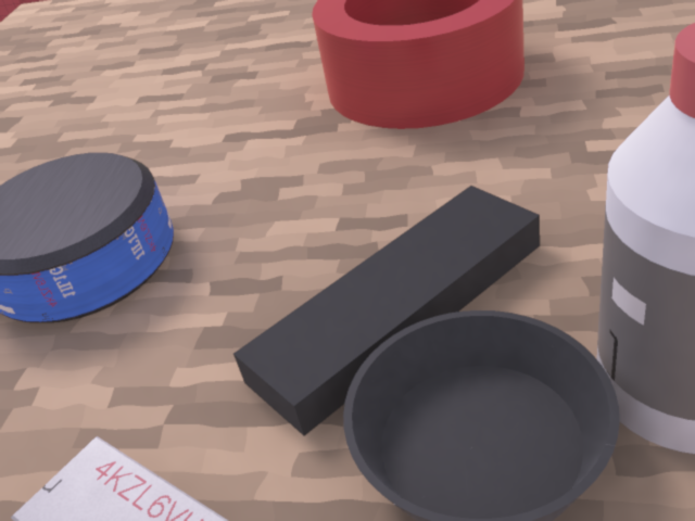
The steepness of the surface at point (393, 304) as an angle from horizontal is 0 degrees.
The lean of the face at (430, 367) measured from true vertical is 21 degrees.
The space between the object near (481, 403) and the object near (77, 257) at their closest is 12.1 centimetres.
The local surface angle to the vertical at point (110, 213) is 90 degrees.
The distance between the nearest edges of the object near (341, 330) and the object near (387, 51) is 7.9 centimetres.
